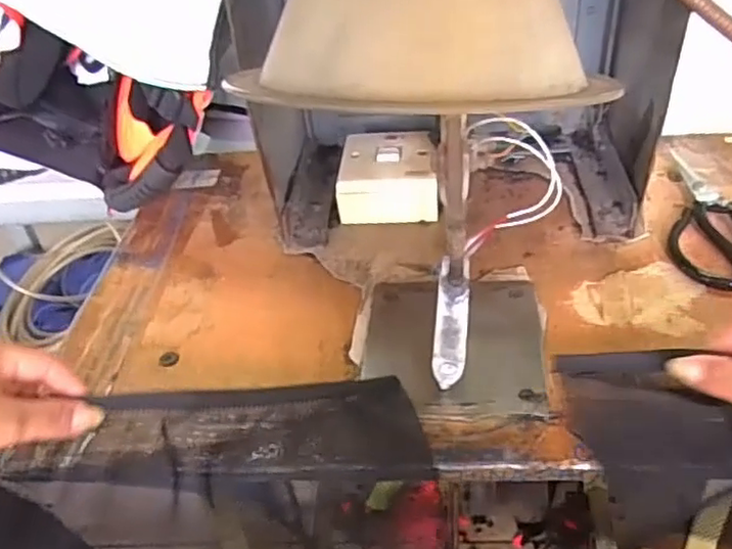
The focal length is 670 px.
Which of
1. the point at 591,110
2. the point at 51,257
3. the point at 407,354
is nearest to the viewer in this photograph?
the point at 407,354

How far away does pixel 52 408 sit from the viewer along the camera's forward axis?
39.3 cm

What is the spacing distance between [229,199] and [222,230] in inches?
1.93

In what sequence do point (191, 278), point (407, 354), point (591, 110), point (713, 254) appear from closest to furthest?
point (407, 354) < point (713, 254) < point (191, 278) < point (591, 110)

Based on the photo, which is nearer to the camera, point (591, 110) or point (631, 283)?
point (631, 283)

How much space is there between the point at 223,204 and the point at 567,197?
12.70 inches

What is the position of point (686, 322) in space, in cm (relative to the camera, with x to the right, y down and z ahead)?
(23.1, 3.5, 46.6)

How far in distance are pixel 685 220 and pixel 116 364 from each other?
0.47 m

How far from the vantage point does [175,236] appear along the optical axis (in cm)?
62.0

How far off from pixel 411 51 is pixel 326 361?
23.7 cm

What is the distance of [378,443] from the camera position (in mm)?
421

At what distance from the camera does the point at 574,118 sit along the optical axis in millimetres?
669

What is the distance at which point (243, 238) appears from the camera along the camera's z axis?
0.61m

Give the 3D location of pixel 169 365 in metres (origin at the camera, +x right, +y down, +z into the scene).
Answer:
(-0.143, 0.067, 0.495)

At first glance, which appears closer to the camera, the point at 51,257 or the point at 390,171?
the point at 390,171

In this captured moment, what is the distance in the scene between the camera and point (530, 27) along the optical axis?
0.32 metres

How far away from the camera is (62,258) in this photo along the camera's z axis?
145.7cm

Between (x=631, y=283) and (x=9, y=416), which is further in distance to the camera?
(x=631, y=283)

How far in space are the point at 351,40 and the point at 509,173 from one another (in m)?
0.35

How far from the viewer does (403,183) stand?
578 millimetres

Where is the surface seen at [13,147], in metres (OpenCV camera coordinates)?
(-0.343, -0.123, 0.682)

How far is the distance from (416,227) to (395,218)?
2.0 cm

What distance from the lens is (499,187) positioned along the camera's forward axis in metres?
0.62
